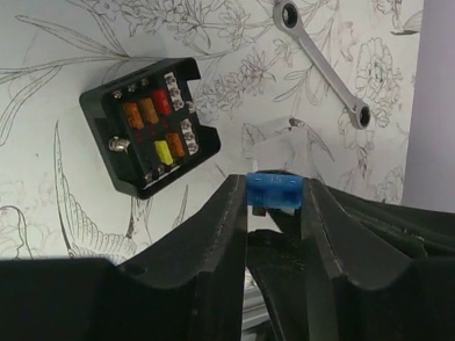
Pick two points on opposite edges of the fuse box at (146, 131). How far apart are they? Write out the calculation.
True size ≈ 8.3 cm
Edges: (99, 151), (195, 112)
Size in pixels = √((195 - 99)² + (151 - 112)²) = 104 px
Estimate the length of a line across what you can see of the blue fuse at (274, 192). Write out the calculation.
True size ≈ 1.1 cm
Edges: (274, 174), (274, 208)
Size in pixels = 208 - 174 = 34 px
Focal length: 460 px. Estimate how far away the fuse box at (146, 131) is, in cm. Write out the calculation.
Depth = focal length · true size / size in pixels = 460 · 8.3 / 104 = 36.7 cm
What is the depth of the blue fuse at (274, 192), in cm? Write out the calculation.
Depth = focal length · true size / size in pixels = 460 · 1.1 / 34 = 14.9 cm
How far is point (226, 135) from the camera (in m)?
0.441
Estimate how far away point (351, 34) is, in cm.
59.6
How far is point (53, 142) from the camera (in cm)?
31.6
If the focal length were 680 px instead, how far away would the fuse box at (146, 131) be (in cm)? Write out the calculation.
Depth = focal length · true size / size in pixels = 680 · 8.3 / 104 = 54.3 cm
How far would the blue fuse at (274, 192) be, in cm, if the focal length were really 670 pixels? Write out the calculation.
Depth = focal length · true size / size in pixels = 670 · 1.1 / 34 = 21.7 cm
